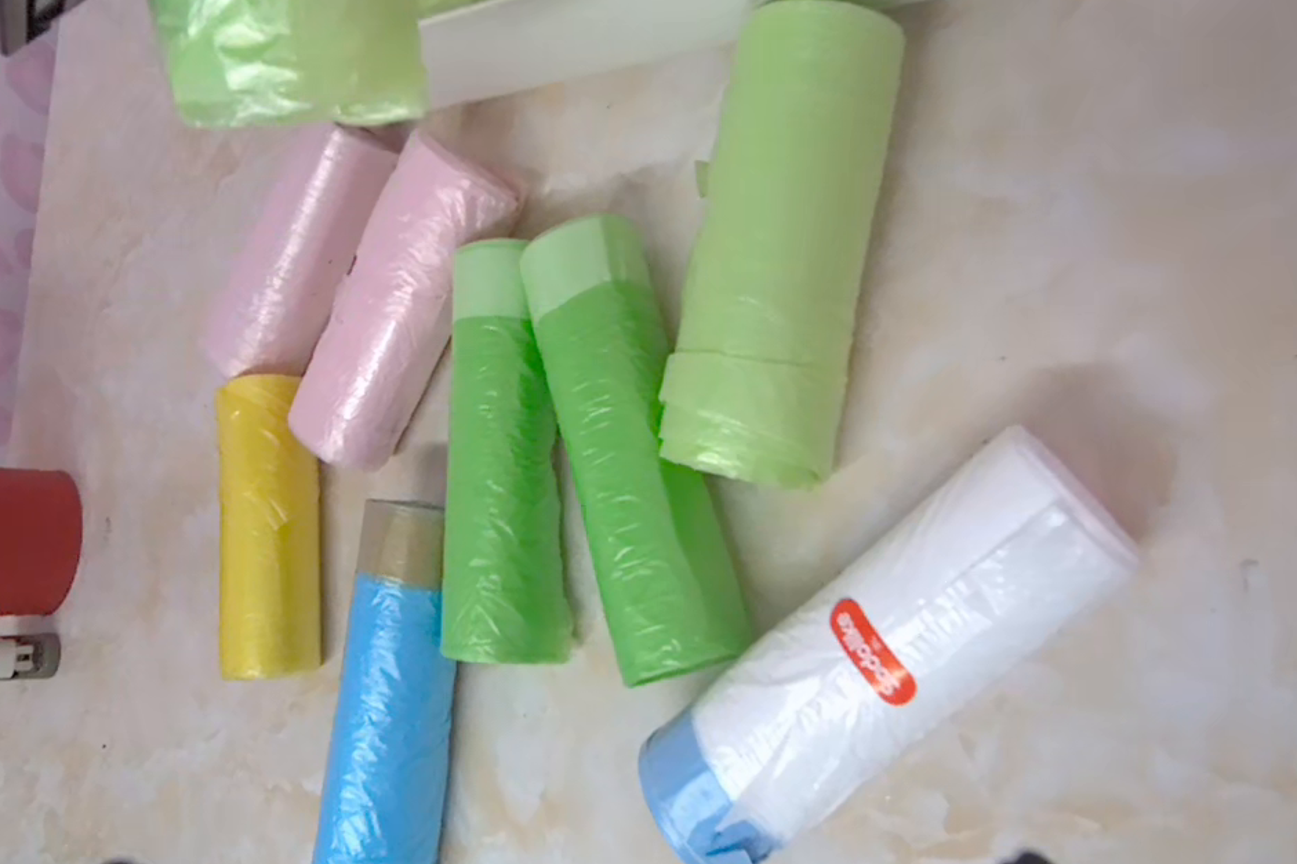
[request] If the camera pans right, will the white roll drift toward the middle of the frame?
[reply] yes
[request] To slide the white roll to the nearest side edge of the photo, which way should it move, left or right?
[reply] right
